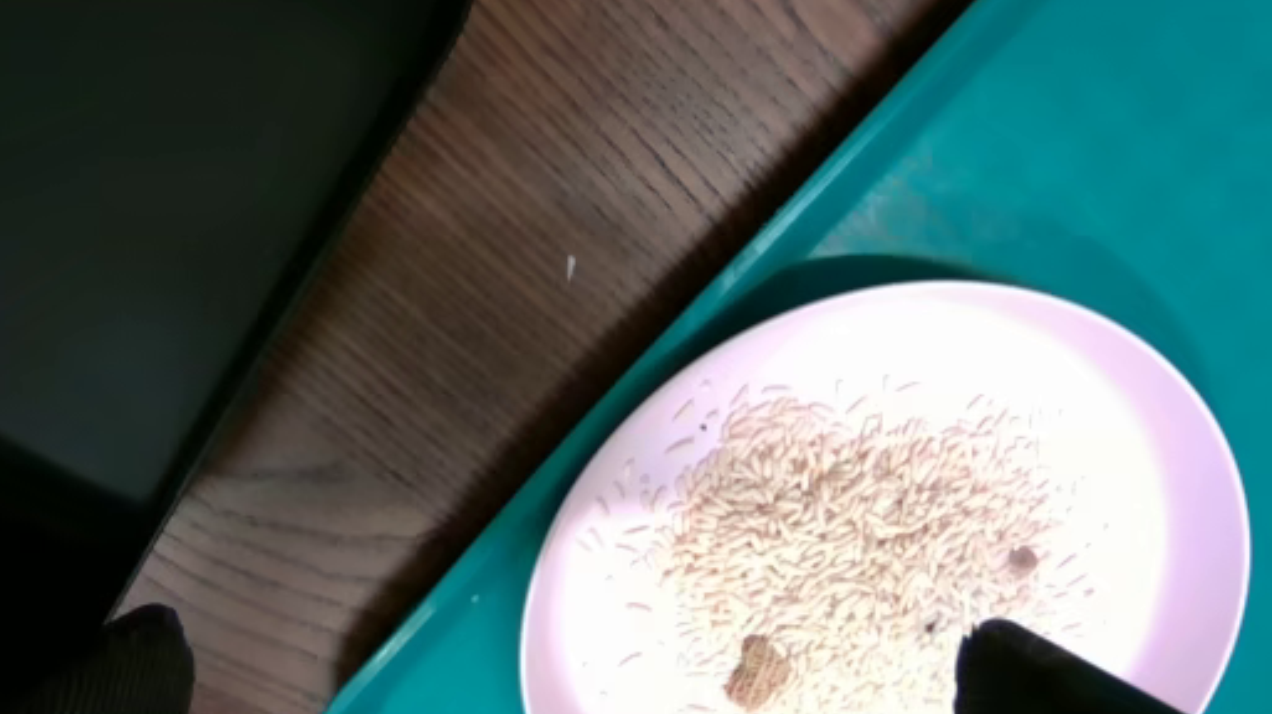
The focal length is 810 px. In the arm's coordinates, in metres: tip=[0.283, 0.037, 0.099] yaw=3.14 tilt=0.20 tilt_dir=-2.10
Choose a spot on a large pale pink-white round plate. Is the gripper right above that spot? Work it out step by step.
Large pale pink-white round plate: at (958, 338)
Spot straight below the gripper: (533, 381)
Offset right in the image ≈ 0.099 m
Offset up in the image ≈ 0.013 m
Image right, in the arm's axes = (cos(yaw), sin(yaw)) = (cos(3.14), sin(3.14)) = (-1.000, 0.002)
Image up, in the arm's axes = (-sin(yaw), cos(yaw)) = (-0.002, -1.000)
Move = offset right × image right + offset up × image up = 0.099 × (-1.000, 0.002) + 0.013 × (-0.002, -1.000) = (-0.099, -0.013) m
Target = tip + move = (0.283, 0.037) + (-0.099, -0.013) = (0.184, 0.024) m
Distance to move = √((-0.099)² + (-0.013)²) = 0.100 m
Lined up (within 0.02 m)? 0.100 ≥ 0.02, so no
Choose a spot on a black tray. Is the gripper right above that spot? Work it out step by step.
Black tray: at (97, 105)
Spot straight below the gripper: (533, 381)
Offset right in the image ≈ -0.093 m
Offset up in the image ≈ 0.064 m
Image right, in the arm's axes = (cos(yaw), sin(yaw)) = (cos(3.14), sin(3.14)) = (-1.000, 0.002)
Image up, in the arm's axes = (-sin(yaw), cos(yaw)) = (-0.002, -1.000)
Move = offset right × image right + offset up × image up = -0.093 × (-1.000, 0.002) + 0.064 × (-0.002, -1.000) = (0.093, -0.064) m
Target = tip + move = (0.283, 0.037) + (0.093, -0.064) = (0.376, -0.027) m
Distance to move = √(0.093² + (-0.064)²) = 0.113 m
Lined up (within 0.02 m)? 0.113 ≥ 0.02, so no
